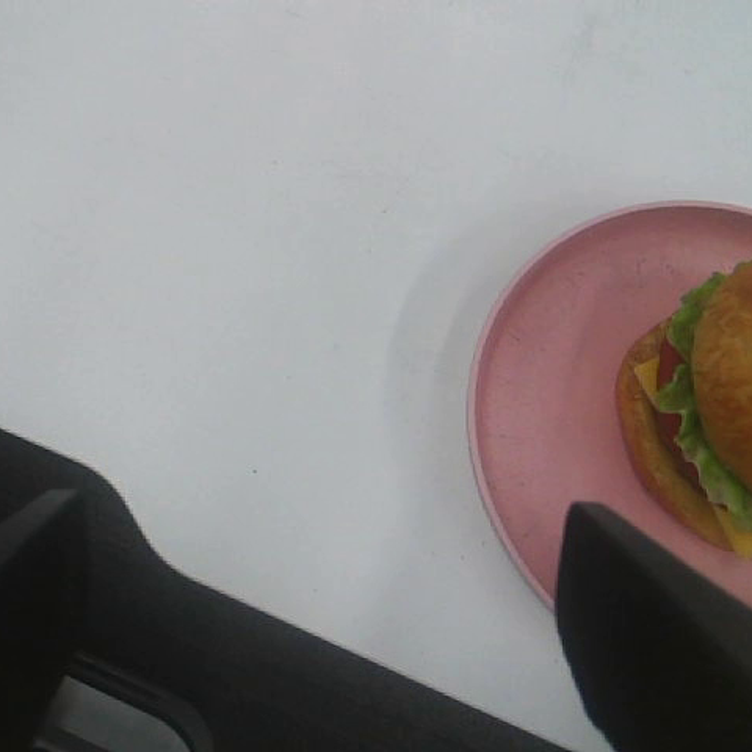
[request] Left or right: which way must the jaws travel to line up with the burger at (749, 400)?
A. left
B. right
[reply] B. right
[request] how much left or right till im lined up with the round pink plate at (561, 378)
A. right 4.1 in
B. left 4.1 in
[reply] A. right 4.1 in
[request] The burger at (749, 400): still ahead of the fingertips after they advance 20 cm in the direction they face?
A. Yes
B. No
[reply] B. No
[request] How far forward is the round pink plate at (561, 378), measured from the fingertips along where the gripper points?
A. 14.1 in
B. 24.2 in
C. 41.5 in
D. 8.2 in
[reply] D. 8.2 in
